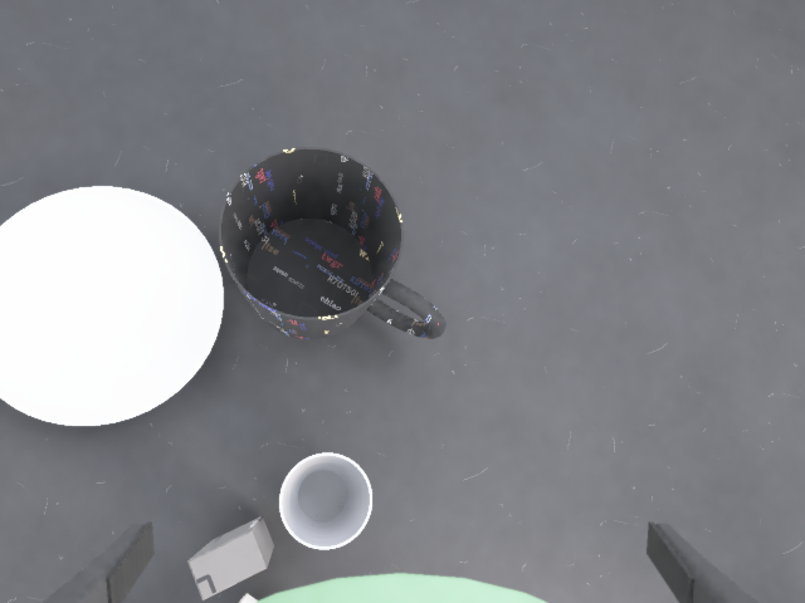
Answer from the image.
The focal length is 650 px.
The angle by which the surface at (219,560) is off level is 0°.
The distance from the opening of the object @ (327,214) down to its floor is 8.6 centimetres.
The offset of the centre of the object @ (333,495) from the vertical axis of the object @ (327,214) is 13.7 centimetres.
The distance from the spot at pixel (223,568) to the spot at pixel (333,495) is 10.5 centimetres.
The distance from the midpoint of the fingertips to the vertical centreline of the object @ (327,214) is 13.6 centimetres.
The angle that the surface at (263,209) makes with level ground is 85°.
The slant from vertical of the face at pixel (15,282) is 68°.
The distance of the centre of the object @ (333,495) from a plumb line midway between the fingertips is 0.8 centimetres.
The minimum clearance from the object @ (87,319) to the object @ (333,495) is 8.5 centimetres.
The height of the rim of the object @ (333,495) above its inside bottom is 5.9 centimetres.
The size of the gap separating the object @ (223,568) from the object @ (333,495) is 1.3 centimetres.
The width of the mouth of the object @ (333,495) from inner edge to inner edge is 4.5 centimetres.
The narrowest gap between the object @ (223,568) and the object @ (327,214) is 10.2 centimetres.
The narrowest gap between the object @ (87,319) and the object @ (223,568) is 8.2 centimetres.
